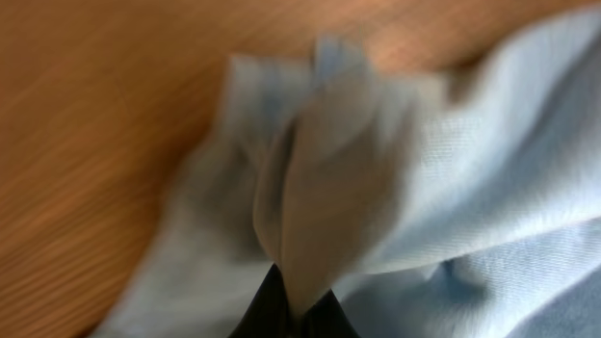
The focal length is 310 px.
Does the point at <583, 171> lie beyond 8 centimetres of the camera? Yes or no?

Yes.

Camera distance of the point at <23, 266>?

Around 14.5 centimetres.

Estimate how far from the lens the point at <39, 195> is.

Around 13.7 centimetres.

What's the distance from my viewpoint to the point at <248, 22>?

Around 11.8 centimetres.

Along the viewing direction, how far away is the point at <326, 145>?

Around 11.7 centimetres.

